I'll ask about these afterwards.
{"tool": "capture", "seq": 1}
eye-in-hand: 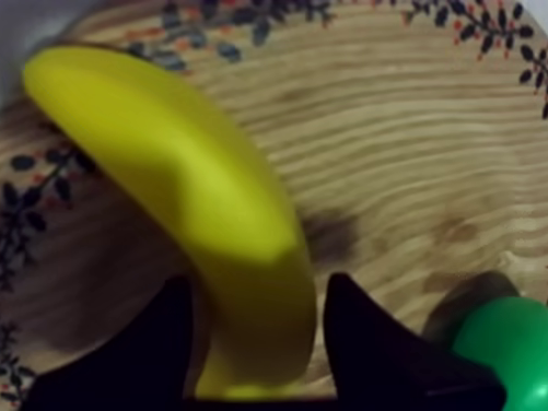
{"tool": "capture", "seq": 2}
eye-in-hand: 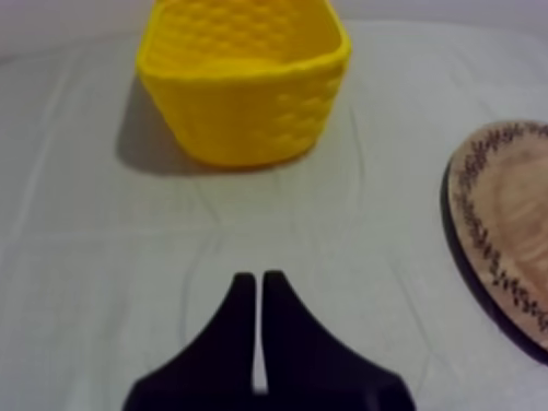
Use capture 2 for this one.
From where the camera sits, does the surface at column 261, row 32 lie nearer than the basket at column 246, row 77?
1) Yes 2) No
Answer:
2) No
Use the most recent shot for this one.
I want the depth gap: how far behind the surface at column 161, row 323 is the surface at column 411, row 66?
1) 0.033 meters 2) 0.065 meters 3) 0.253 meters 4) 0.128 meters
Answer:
3) 0.253 meters
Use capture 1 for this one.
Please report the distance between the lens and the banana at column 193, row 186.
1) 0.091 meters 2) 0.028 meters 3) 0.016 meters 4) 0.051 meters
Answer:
1) 0.091 meters
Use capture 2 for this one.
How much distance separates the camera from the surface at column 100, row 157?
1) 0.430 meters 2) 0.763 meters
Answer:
1) 0.430 meters
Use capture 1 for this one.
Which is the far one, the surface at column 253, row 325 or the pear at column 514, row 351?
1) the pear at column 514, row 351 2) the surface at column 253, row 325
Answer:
1) the pear at column 514, row 351
